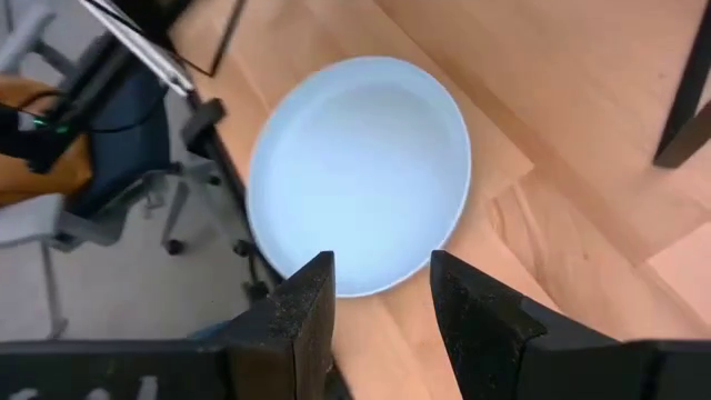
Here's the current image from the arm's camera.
(1) How much farther forward along the approach axis is the light-blue plate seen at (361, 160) than the fingertips? (in cm) Digits only.
Solution: 18.8
